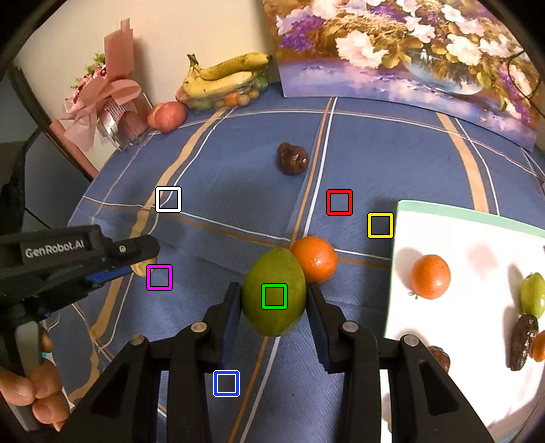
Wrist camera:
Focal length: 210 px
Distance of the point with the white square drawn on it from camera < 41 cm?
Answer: yes
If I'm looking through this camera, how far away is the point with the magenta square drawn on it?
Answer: about 20 cm
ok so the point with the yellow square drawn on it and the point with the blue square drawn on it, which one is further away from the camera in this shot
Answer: the point with the yellow square drawn on it
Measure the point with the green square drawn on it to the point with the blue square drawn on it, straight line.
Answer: about 11 cm
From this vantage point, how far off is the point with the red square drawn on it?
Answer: about 19 cm
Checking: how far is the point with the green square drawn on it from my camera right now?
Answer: about 10 cm
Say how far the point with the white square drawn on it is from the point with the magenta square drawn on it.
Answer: about 11 cm
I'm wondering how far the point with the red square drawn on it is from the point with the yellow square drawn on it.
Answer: about 5 cm
